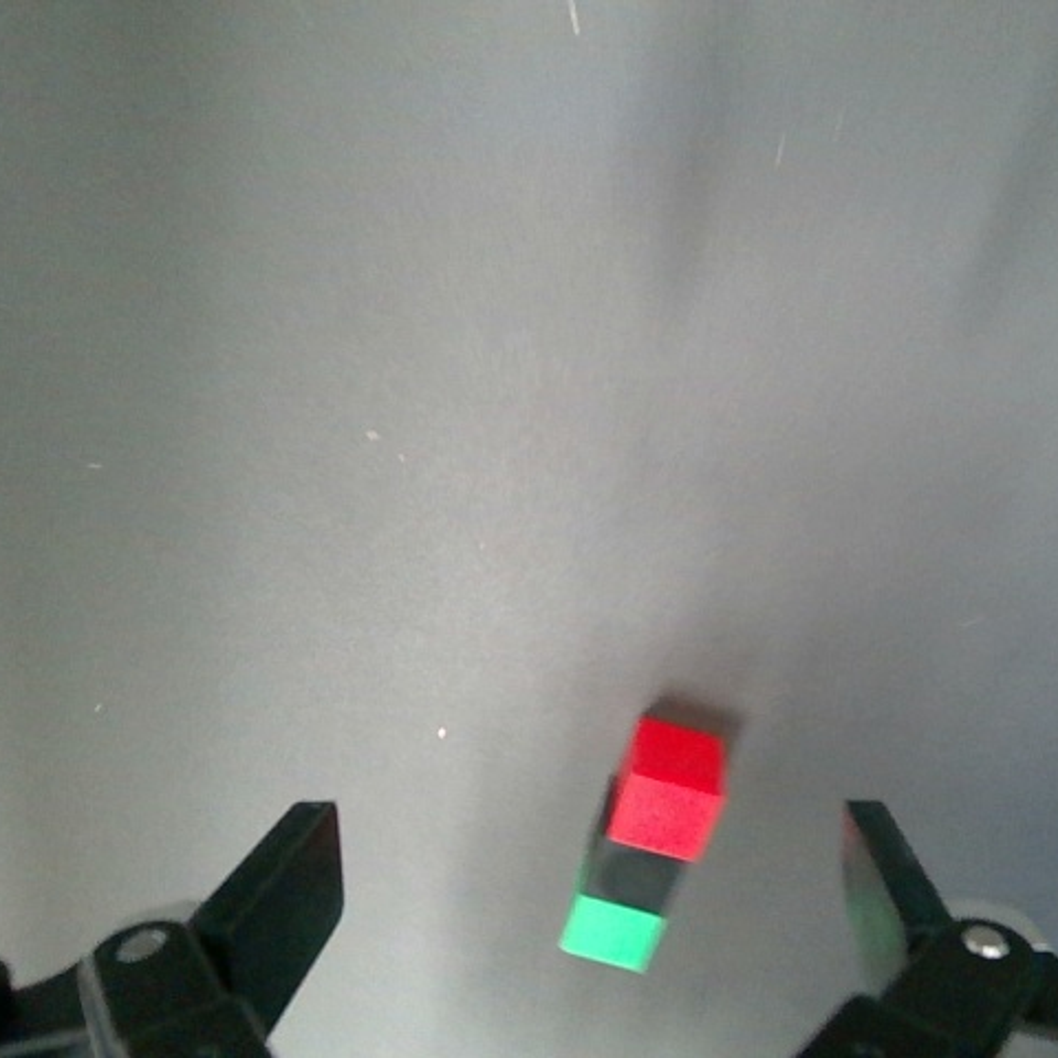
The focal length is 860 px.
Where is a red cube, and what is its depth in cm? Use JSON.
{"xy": [671, 794], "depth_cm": 30.5}
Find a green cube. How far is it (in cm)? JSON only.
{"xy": [616, 935], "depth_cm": 34.2}
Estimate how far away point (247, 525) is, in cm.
31.5
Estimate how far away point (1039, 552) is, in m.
0.301
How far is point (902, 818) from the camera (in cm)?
35.2
